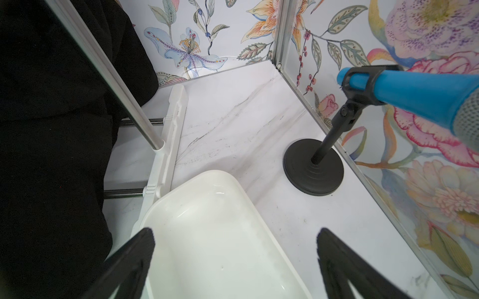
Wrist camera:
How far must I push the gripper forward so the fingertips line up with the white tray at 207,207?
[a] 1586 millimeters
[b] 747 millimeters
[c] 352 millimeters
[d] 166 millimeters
[d]
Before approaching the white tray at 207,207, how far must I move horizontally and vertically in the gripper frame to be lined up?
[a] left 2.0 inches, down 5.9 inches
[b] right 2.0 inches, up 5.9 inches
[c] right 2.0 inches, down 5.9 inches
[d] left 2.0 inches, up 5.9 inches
[a]
